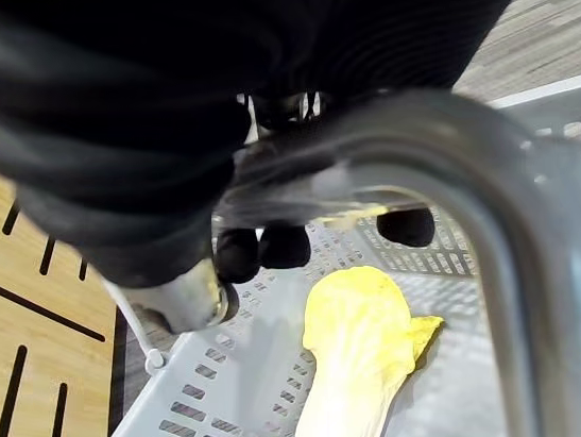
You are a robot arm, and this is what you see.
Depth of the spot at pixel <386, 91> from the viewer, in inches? About 2.6 inches.
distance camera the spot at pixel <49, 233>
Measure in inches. Looks like 2.4 inches.
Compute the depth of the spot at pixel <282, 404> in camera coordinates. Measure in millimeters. It's 289 millimeters away.
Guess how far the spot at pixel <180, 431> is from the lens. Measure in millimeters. About 228 millimeters.
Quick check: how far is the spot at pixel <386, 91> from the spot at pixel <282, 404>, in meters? Best guess: 0.299 meters.
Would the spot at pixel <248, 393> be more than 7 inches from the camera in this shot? Yep
